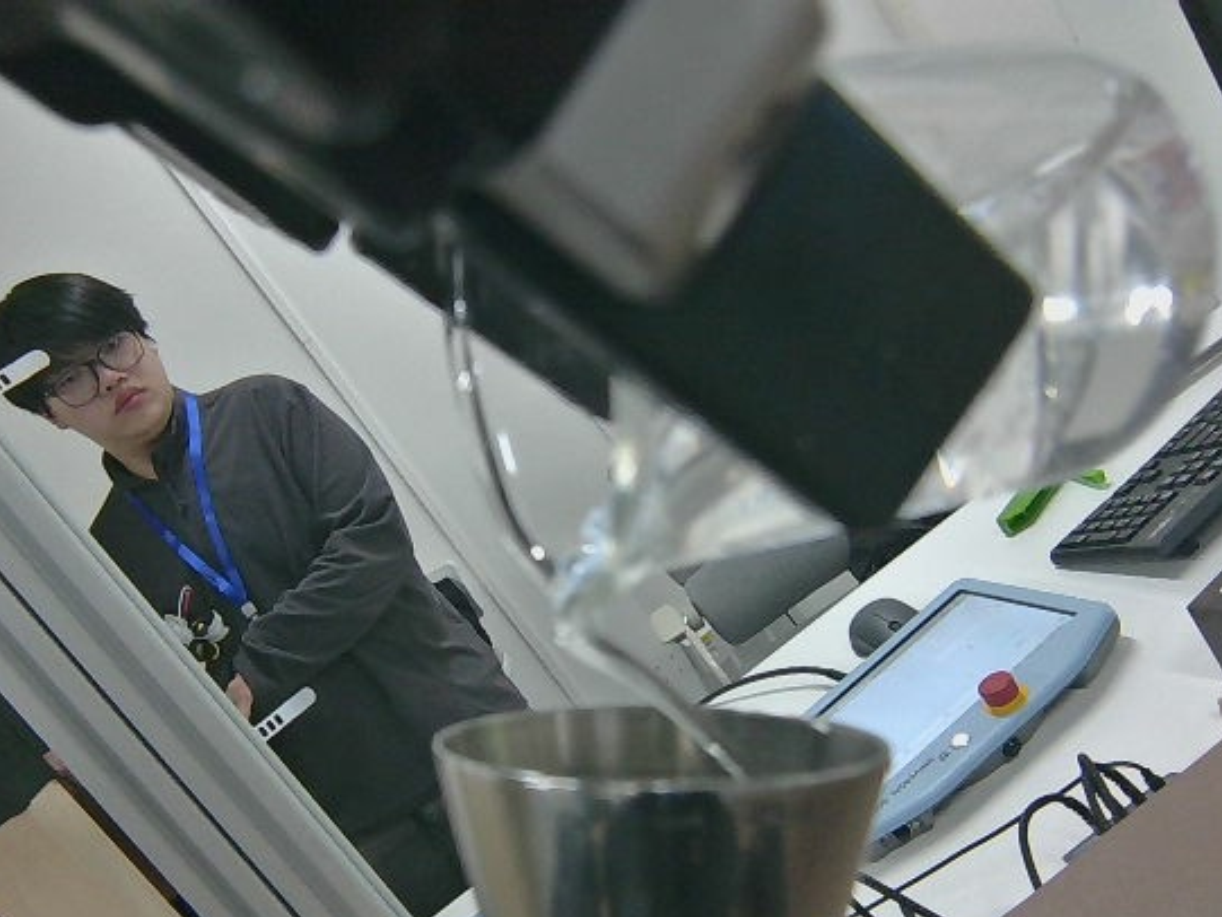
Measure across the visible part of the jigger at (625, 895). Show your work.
True size ≈ 10.7 cm
Edge pixels: (477, 895), (848, 895)
Apparent size = 848 - 477 = 371 px
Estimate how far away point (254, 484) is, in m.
1.417
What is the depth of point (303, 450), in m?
1.432
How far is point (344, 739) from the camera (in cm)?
142.2
